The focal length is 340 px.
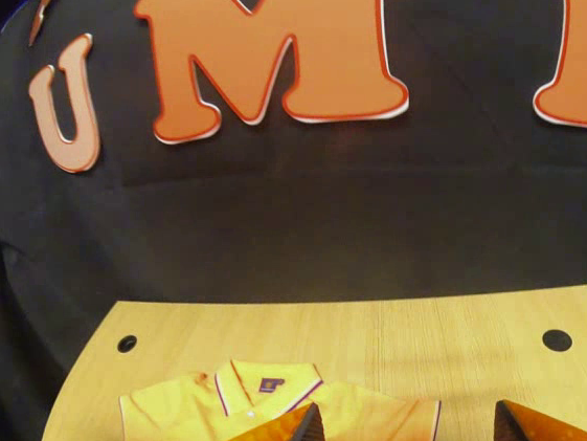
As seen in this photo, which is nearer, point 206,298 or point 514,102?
point 514,102

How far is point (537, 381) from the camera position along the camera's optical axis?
0.33 metres

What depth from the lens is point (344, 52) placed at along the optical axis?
362 mm

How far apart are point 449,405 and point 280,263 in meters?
0.39

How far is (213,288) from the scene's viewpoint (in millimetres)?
689

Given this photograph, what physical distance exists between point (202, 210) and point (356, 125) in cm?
30.4

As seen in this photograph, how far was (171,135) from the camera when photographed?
498 mm

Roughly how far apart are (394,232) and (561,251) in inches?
11.77

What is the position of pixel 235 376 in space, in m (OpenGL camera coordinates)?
(-0.113, -0.283, -0.503)

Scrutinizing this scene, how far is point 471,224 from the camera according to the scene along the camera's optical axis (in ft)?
1.50

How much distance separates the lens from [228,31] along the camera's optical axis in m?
0.38

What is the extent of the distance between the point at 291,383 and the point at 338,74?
1.636 feet

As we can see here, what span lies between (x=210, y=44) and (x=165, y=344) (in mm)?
608

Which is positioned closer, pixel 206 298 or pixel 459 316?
pixel 459 316

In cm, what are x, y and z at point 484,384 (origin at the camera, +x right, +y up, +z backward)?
(26.2, -26.9, -36.9)

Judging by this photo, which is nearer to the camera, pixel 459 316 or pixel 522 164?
pixel 522 164

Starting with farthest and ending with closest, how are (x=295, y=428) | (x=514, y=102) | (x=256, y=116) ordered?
(x=256, y=116)
(x=514, y=102)
(x=295, y=428)

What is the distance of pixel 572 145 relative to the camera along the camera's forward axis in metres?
0.33

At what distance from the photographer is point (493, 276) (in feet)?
1.66

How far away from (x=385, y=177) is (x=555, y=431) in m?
0.41

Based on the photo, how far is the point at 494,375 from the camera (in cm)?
37.7

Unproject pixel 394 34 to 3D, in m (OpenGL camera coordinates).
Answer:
(0.096, 0.256, -0.332)

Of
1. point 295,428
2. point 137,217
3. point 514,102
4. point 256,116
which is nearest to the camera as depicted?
point 295,428
